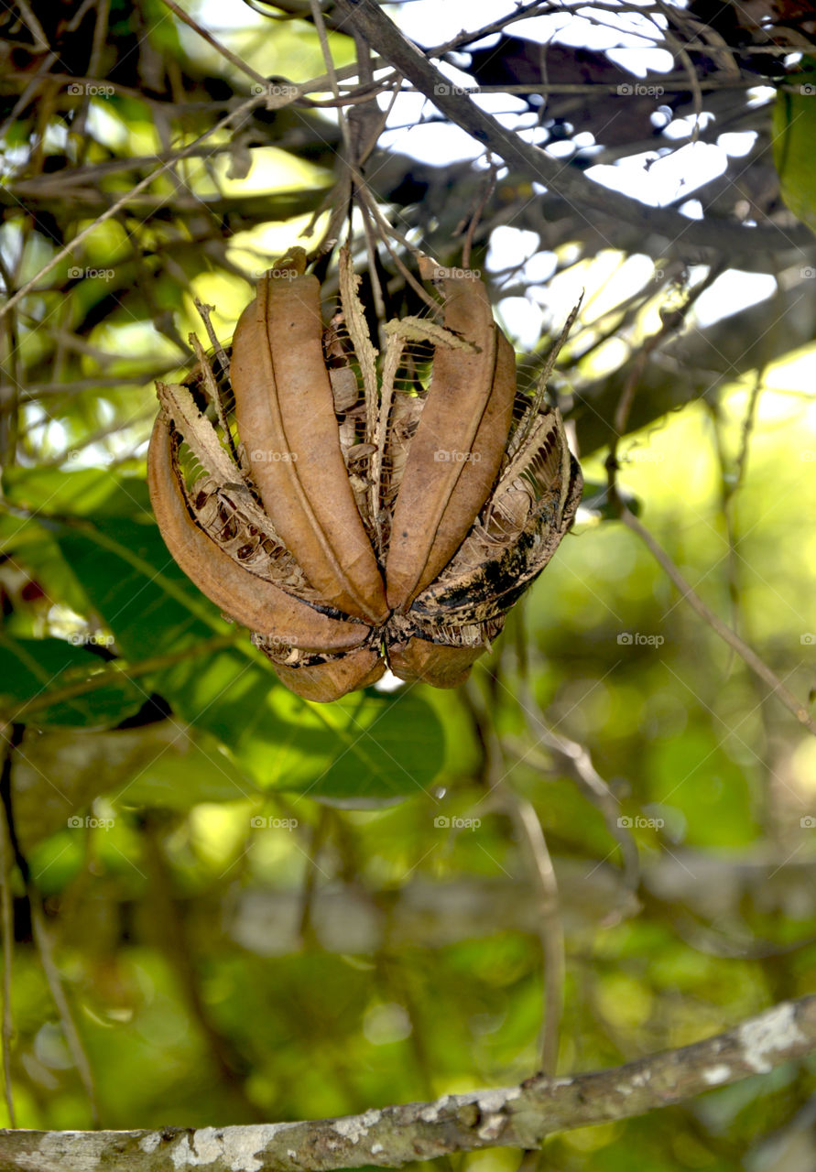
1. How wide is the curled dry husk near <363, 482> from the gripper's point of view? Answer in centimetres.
I'd say 6.5 cm.
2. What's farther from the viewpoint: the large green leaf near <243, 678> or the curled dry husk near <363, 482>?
The large green leaf is the farther one.
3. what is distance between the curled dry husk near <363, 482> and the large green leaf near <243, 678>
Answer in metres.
Around 0.089 m, point to point.
